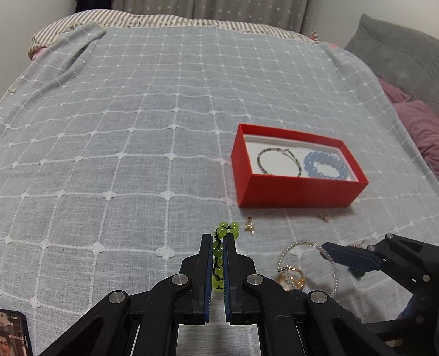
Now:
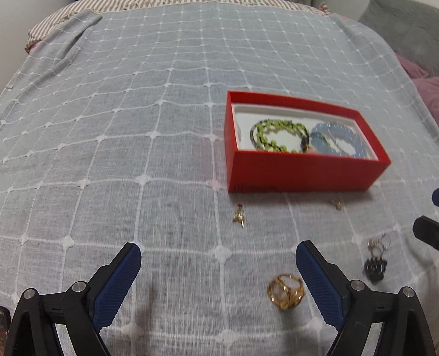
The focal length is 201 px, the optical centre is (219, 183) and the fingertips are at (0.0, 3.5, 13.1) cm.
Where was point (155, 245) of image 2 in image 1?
[184, 249]
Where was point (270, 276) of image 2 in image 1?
[278, 271]
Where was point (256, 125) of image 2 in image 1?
[261, 153]
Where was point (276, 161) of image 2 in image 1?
[280, 183]
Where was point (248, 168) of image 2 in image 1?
[258, 188]
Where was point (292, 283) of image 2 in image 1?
[296, 275]
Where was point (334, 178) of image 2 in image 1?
[322, 196]
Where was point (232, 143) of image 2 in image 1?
[246, 168]
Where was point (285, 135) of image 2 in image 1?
[284, 161]
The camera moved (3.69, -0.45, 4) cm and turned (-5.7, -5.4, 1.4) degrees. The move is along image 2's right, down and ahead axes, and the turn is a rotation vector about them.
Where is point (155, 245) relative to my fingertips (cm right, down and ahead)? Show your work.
In image 1: (184, 249)
Lens distortion: small
With the camera's turn undone = (184, 249) rotated by (5.7, 5.4, -1.4) degrees = (205, 227)
Shift in x = 205 - 155 = 50 px
Pixels from centre = 205 - 219 = -14 px
Depth = (focal length · move right - pixels from centre · move ahead) / shift = (201 · 3.69 - (-14) · 4) / 50 = (741.69 - (-56)) / 50 = 797.69 / 50 = 16.0 cm
Right of the camera ≈ -5.4 cm
Down from the camera ≈ 5.3 cm
Offset = (right, down, depth) - fingertips = (-5.4, 5.3, 16.0) - (0.0, 3.5, 13.1) = (-5.4, 1.8, 2.9) cm
Between the fingers? no
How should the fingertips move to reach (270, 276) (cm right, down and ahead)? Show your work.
In image 1: (278, 271)
Lens distortion: too large to triangulate
Depth ≈ 14.1 cm
Right of the camera ≈ 4.0 cm
Down from the camera ≈ 7.2 cm
Offset = (right, down, depth) - fingertips = (4.0, 7.2, 14.1) - (0.0, 3.5, 13.1) = (4.0, 3.7, 1.0) cm
Between the fingers? no
